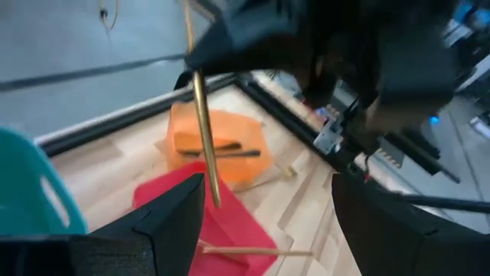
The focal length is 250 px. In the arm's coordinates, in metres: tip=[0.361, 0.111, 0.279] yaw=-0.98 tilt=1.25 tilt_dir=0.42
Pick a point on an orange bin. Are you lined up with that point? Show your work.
Orange bin: pixel (235, 129)
Going straight down, the gripper lands: below the picture
Offset right in the picture ≈ 0.077 m
Offset up in the picture ≈ 0.352 m
Picture right, in the arm's axes = (cos(yaw), sin(yaw)) = (cos(-0.98), sin(-0.98)) = (0.557, -0.830)
Picture up, in the arm's axes = (-sin(yaw), cos(yaw)) = (0.830, 0.557)
Move = offset right · picture right + offset up · picture up = 0.077 · (0.557, -0.830) + 0.352 · (0.830, 0.557) = (0.335, 0.132) m
Target = tip + move = (0.361, 0.111) + (0.335, 0.132) = (0.696, 0.243) m
Distance to move = √(0.335² + 0.132²) = 0.360 m
Lined up (within 0.02 m)? 0.360 ≥ 0.02, so no
